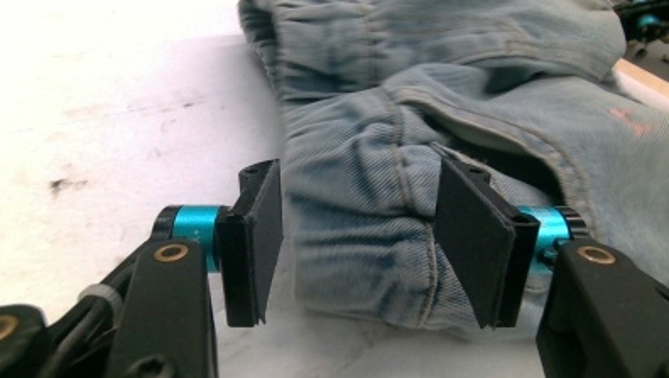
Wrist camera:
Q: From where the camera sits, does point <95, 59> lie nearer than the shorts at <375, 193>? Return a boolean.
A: false
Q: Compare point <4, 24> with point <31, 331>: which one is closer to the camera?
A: point <31, 331>
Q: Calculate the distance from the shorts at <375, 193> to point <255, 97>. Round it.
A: roughly 12 cm
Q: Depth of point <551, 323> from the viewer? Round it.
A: roughly 7 cm
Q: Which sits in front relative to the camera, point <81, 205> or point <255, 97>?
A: point <81, 205>
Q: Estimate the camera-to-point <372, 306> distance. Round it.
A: roughly 13 cm
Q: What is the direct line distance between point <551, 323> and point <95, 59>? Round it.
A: roughly 25 cm
